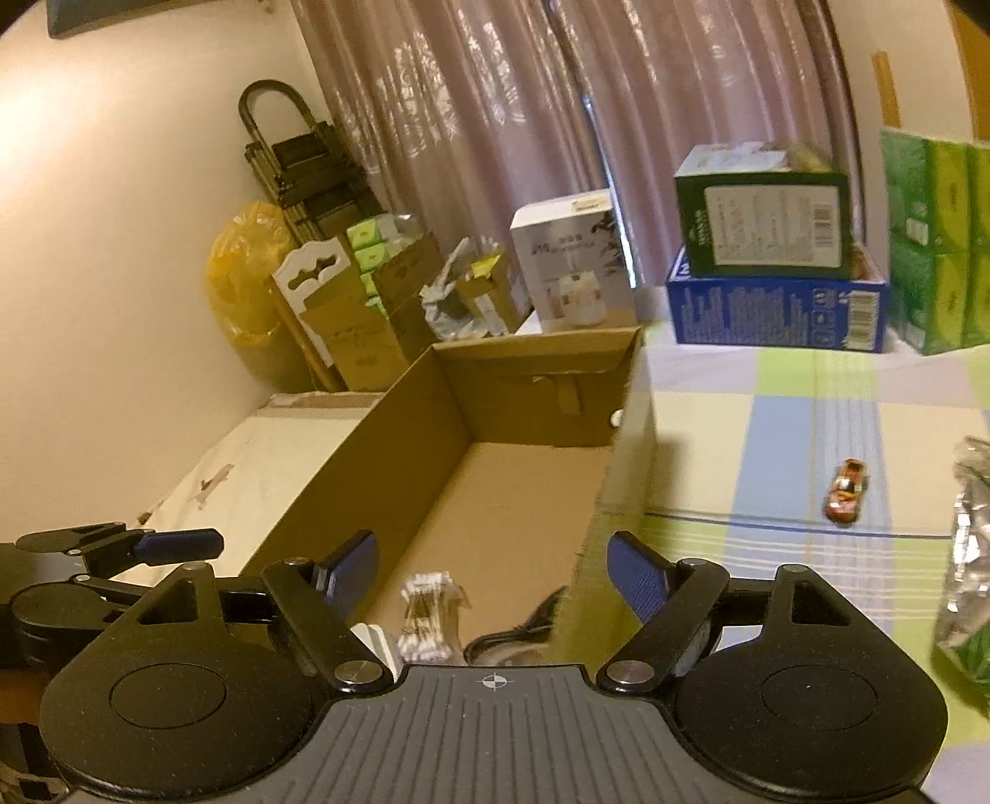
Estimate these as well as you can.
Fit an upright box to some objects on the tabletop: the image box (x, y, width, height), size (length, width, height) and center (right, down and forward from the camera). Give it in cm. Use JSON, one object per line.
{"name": "red toy car", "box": [824, 458, 43, 67], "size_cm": [6.0, 3.1, 2.0], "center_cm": [28.9, 7.0, 29.1]}

